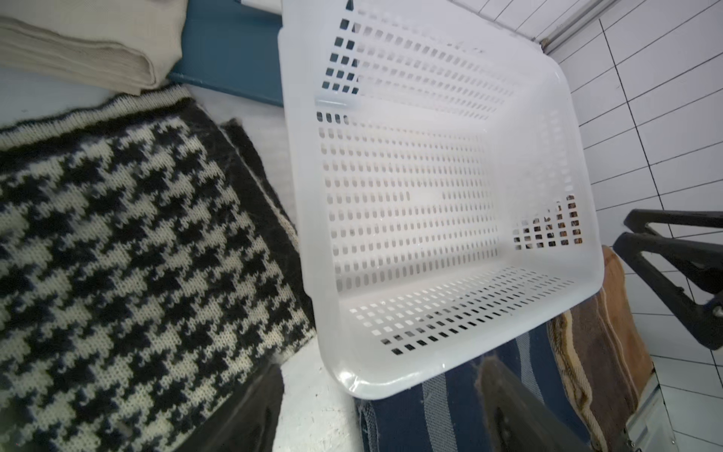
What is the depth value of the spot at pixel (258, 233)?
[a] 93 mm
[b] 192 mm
b

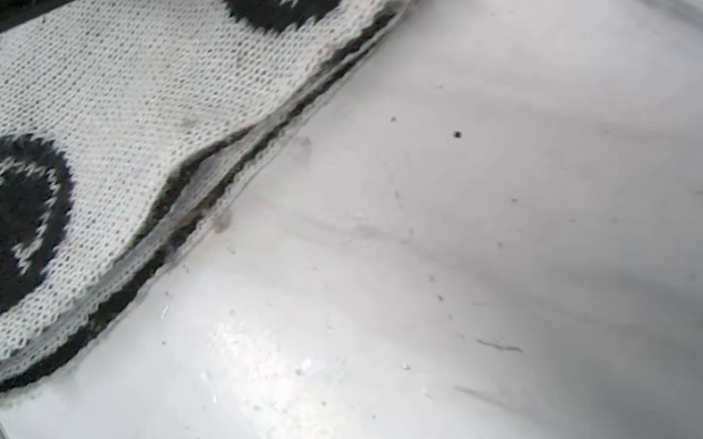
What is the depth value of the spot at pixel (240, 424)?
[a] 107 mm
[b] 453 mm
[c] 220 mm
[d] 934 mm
c

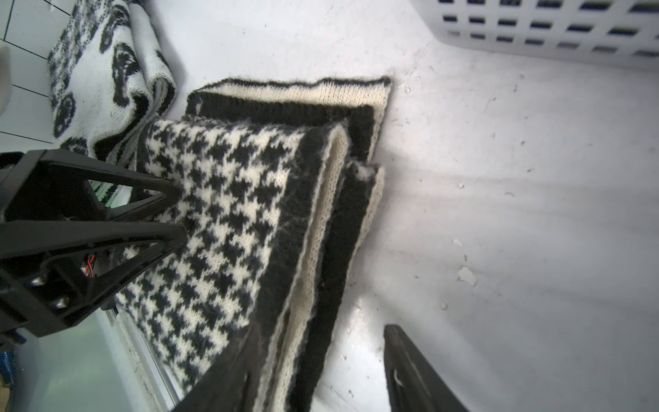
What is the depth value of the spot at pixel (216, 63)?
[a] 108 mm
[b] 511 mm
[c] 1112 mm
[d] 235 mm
d

